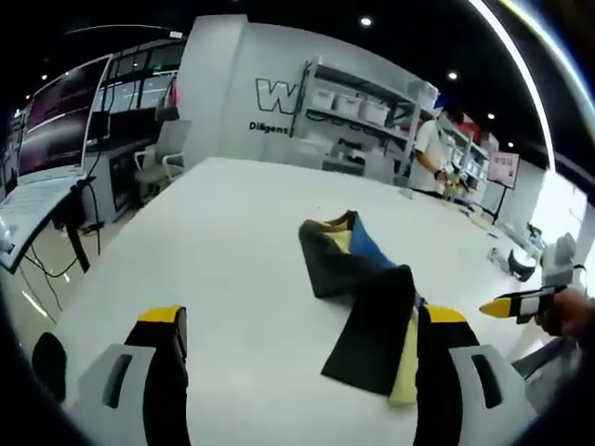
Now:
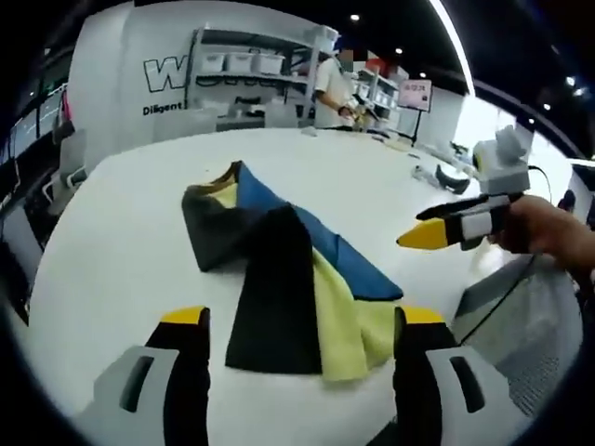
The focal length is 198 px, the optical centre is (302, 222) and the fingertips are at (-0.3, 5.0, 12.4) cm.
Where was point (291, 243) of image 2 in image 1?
[399, 299]
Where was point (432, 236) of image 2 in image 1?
[501, 308]
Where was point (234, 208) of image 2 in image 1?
[350, 254]
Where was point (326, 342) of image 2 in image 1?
[401, 374]
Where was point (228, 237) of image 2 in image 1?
[345, 277]
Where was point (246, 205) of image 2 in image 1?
[359, 254]
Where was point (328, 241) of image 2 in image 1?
[418, 302]
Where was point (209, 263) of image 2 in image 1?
[325, 293]
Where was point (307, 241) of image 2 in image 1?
[412, 300]
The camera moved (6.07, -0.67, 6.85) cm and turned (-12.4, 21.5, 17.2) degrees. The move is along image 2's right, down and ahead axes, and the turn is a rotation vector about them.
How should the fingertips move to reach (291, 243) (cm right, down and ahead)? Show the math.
In image 1: (399, 299)
Lens distortion: too large to triangulate
Estimated depth ≈ 20.1 cm
Right of the camera = (x - centre x) · depth / focal length = (291 - 302) · 20.1 / 198 = -1.1 cm
Down from the camera = (y - centre y) · depth / focal length = (243 - 222) · 20.1 / 198 = 2.1 cm
From the fingertips = (right, down, depth) - fingertips = (-1.1, 2.1, 20.1) - (-0.3, 5.0, 12.4) = (-0.8, -2.9, 7.7) cm
Would the fingertips close on that exact spot? no
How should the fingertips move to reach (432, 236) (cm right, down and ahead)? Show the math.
In image 1: (501, 308)
Lens distortion: too large to triangulate
Estimated depth ≈ 15.5 cm
Right of the camera ≈ 12.2 cm
Down from the camera ≈ 1.3 cm
From the fingertips = (right, down, depth) - fingertips = (12.2, 1.3, 15.5) - (-0.3, 5.0, 12.4) = (12.5, -3.7, 3.1) cm
Would the fingertips close on that exact spot? no
